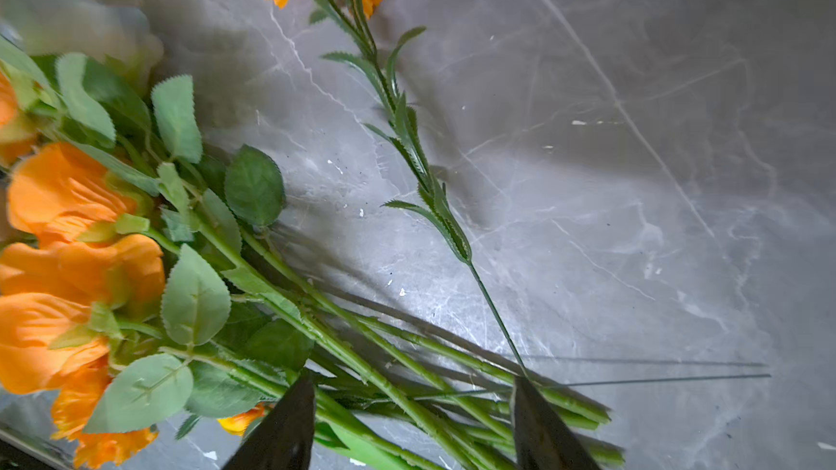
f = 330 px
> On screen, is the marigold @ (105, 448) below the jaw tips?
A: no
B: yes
B
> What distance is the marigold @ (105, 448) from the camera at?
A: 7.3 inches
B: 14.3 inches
A
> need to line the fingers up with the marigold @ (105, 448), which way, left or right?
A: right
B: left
B
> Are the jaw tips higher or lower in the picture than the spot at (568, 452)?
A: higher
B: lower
A
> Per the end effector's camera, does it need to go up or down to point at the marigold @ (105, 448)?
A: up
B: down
B
